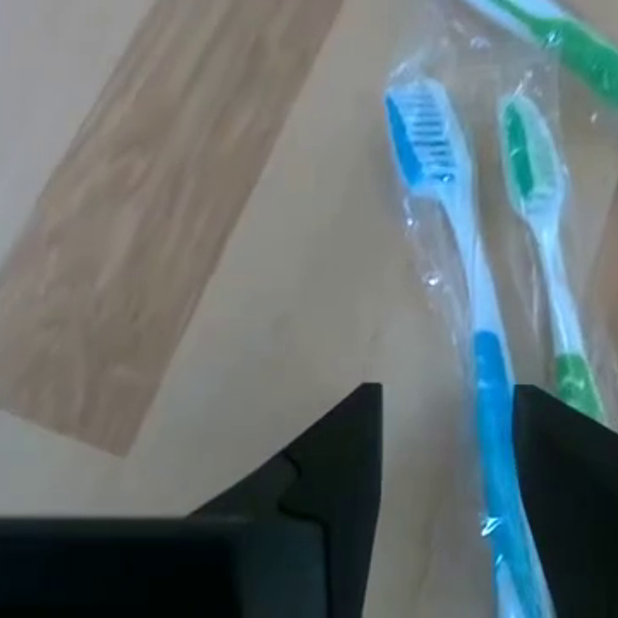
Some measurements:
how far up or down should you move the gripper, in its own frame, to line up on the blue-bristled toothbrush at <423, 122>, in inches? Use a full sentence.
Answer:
For the arm to point straight at the blue-bristled toothbrush at <423, 122>, its up/down shift in the gripper's own frame is 2 in up.
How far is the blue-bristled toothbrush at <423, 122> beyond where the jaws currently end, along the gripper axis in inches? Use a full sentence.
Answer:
The along-axis distance from the fingertips to the blue-bristled toothbrush at <423, 122> works out to 2 in.
